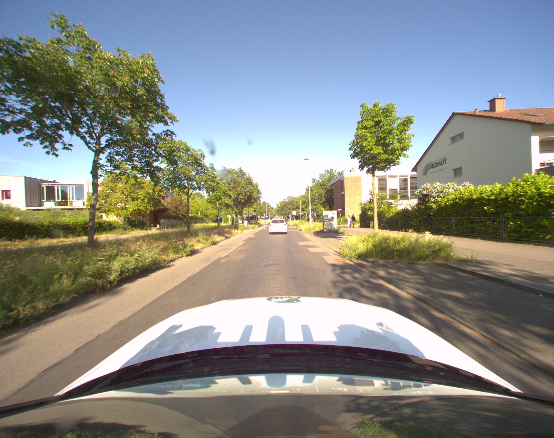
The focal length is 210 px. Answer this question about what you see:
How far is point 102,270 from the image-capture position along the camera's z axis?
526 centimetres

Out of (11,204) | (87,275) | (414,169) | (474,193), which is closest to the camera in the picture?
(87,275)

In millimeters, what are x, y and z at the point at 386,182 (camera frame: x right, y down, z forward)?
(21319, -7030, 42037)

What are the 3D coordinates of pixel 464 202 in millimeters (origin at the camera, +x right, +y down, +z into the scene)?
(9439, -755, 10663)

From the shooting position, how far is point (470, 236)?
10364 mm

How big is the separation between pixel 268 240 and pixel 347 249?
23.3 ft

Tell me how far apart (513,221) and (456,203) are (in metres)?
2.86

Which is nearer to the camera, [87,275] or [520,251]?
[87,275]

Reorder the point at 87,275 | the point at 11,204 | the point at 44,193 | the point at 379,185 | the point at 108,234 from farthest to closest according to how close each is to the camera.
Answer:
the point at 379,185 > the point at 44,193 > the point at 11,204 > the point at 108,234 > the point at 87,275

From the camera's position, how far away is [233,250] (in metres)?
10.5

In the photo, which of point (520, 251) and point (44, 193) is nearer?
point (520, 251)

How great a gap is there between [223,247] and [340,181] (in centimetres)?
3736

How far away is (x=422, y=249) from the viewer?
650 centimetres

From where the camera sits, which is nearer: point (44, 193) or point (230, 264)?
point (230, 264)

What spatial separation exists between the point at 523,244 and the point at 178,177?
18.5 m

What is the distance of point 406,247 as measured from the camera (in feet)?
21.9

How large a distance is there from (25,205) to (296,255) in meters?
40.8

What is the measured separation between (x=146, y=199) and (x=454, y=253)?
26.1 metres

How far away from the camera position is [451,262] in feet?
19.1

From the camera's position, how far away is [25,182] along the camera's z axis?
1113 inches

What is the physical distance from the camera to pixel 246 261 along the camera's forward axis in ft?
24.5

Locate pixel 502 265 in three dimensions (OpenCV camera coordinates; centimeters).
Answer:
(568, 120, 531)

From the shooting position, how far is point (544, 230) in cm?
759
